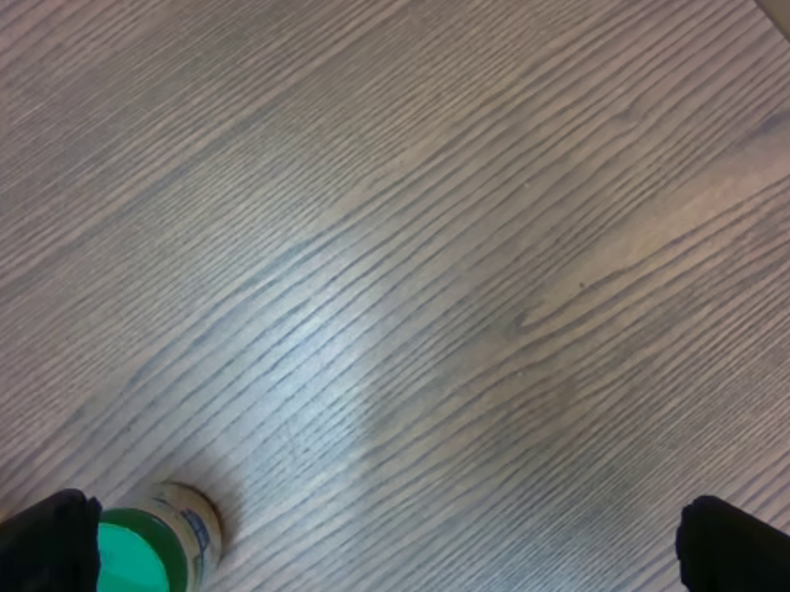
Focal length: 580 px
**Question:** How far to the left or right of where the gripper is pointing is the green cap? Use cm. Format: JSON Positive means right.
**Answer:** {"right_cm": -12.4}

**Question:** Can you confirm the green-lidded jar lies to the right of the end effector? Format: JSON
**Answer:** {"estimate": false}

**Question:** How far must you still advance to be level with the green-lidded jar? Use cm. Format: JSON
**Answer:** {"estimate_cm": 13.3}

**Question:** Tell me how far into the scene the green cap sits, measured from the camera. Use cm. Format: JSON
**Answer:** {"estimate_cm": 26.2}

